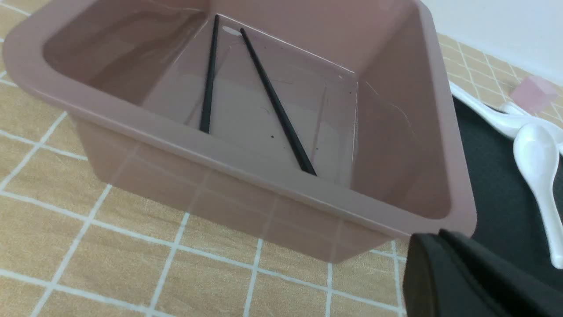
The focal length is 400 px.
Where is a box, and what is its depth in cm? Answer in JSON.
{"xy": [281, 176], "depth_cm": 16.9}
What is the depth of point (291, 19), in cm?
41.6
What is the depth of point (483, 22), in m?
0.62
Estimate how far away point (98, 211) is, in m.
0.23
